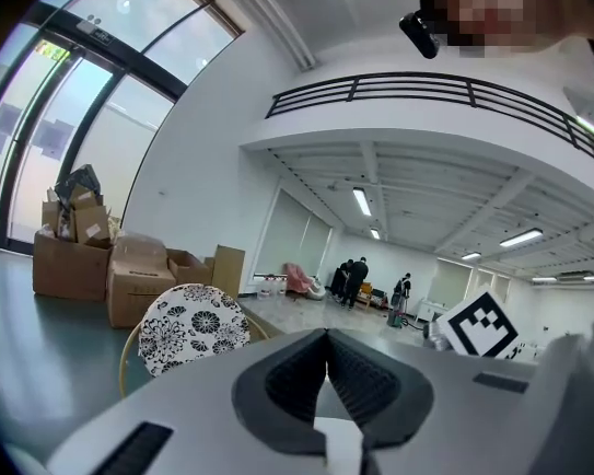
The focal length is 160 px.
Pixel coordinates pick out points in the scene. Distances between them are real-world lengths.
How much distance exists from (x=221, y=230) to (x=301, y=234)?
2497 mm

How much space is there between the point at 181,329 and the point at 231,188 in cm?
253.9

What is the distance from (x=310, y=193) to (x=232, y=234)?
2430 millimetres

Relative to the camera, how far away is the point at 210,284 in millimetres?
2500

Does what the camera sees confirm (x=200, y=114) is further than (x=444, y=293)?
No

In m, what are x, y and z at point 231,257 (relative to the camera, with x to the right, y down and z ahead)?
(-1.147, 0.341, 2.820)

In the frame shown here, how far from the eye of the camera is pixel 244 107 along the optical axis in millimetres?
2381

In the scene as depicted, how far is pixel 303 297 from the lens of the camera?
14.656 feet

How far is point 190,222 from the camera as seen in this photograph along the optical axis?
2223mm

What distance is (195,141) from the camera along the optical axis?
79.08 inches

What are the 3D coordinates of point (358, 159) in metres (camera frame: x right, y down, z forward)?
(0.889, -1.194, 2.266)

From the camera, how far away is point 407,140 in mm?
1266

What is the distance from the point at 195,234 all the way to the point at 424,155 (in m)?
3.259

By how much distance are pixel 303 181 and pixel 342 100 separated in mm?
2141

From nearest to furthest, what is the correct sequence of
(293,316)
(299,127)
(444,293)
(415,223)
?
1. (299,127)
2. (293,316)
3. (415,223)
4. (444,293)

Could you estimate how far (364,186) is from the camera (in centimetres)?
291.0

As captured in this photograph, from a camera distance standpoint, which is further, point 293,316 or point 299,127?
point 293,316

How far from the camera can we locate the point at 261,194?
3.174 m

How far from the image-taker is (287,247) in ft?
14.257

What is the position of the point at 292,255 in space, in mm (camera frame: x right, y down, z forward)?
(-127, 502, 4603)

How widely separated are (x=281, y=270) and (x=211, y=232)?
2.249 metres

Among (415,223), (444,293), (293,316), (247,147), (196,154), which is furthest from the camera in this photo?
(444,293)

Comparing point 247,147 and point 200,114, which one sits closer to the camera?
point 200,114
